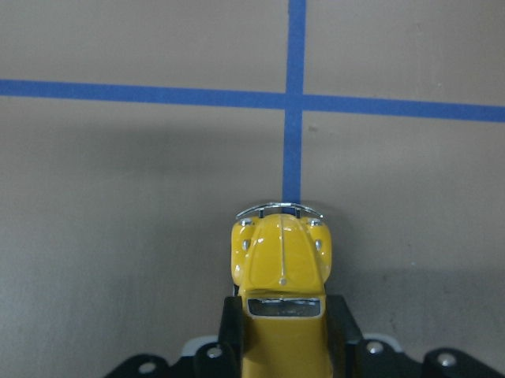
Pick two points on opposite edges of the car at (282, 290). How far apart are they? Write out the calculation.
Real span ≈ 3.6 cm
Edges: (236, 290), (324, 290)
Span in pixels = 324 − 236 = 88 px
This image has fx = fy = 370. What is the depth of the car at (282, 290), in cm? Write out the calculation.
Depth = focal length × real span ÷ span in pixels = 370 × 3.6 ÷ 88 = 15.1 cm
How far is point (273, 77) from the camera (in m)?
0.213
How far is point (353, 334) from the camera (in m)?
0.125
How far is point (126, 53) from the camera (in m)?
0.213
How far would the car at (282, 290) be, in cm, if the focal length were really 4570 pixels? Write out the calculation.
Depth = focal length × real span ÷ span in pixels = 4570 × 3.6 ÷ 88 = 187.0 cm
